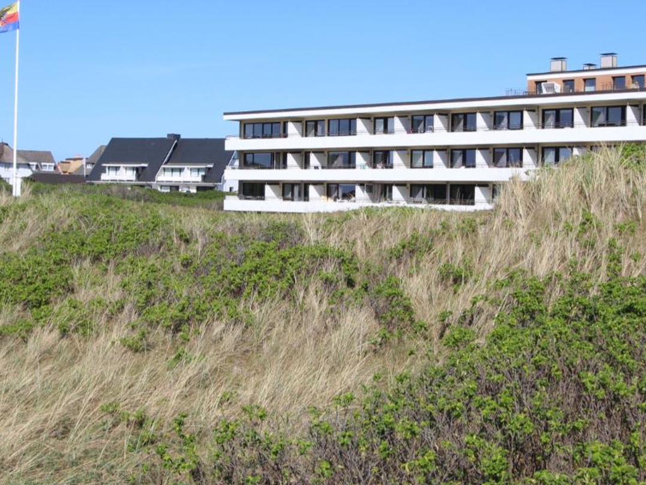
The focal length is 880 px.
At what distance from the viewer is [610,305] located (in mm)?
7444

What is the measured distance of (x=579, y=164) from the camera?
482 inches

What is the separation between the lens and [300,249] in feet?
36.6

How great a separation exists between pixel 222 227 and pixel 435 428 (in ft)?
27.6

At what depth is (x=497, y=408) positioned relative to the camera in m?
5.68

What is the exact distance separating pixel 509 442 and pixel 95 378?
406cm

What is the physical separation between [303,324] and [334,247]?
86.0 inches

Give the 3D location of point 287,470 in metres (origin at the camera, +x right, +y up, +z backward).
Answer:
(-0.22, -1.43, -5.60)

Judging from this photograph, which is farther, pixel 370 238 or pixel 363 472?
pixel 370 238

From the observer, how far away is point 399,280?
1009 centimetres

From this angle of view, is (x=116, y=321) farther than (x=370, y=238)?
No

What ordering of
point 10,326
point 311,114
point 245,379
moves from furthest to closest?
point 311,114 > point 10,326 > point 245,379

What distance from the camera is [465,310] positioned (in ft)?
28.9

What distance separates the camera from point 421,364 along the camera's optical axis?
7.93m

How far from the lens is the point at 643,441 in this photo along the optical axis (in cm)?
493

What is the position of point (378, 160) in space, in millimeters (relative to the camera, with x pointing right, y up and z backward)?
(3679, 5436, -58146)

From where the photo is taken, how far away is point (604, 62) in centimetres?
6073

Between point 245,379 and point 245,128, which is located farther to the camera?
point 245,128

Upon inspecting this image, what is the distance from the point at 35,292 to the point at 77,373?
3258 millimetres

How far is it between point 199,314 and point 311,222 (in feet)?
11.8

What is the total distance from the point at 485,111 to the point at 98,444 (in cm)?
4854

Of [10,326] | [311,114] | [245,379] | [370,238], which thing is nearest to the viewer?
[245,379]

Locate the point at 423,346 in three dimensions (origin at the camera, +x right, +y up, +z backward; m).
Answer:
(0.97, -0.99, -8.44)
